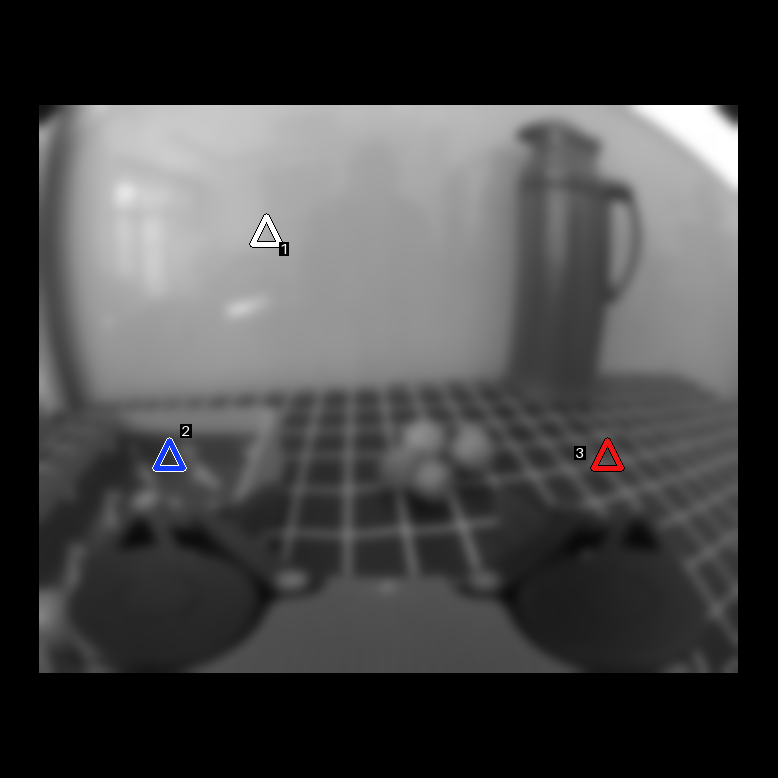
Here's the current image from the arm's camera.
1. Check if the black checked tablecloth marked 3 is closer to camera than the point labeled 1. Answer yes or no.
Yes
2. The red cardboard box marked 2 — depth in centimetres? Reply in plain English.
Its depth is about 24.4cm.
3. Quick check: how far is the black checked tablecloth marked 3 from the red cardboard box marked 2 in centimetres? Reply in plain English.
About 41.6cm apart.
